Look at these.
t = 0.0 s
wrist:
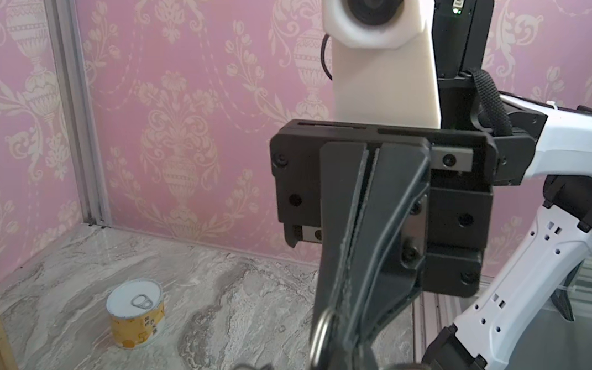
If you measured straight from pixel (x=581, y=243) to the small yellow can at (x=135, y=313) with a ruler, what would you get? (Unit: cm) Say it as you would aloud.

sixty-one centimetres

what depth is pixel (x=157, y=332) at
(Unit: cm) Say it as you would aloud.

sixty-six centimetres

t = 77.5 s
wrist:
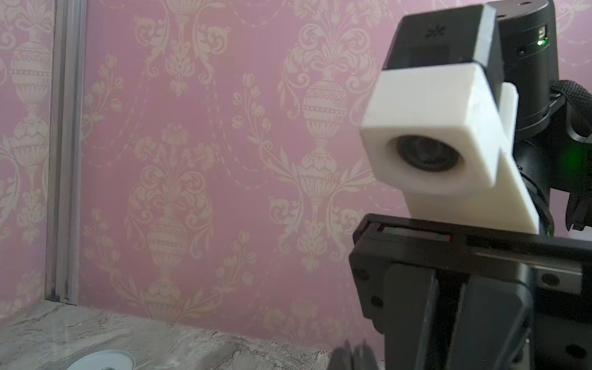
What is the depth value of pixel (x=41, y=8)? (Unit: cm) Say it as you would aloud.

sixty-eight centimetres

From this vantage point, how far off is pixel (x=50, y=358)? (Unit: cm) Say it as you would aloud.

sixty-four centimetres

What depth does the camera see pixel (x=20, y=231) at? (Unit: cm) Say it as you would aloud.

seventy-four centimetres

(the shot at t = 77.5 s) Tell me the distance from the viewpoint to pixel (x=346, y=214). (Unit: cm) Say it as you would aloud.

sixty-nine centimetres

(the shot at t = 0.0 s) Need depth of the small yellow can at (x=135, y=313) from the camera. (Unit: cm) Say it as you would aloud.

sixty-one centimetres

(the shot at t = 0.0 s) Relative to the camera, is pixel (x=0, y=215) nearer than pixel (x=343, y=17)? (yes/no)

no

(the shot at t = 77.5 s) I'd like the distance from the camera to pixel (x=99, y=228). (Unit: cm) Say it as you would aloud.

eighty-one centimetres

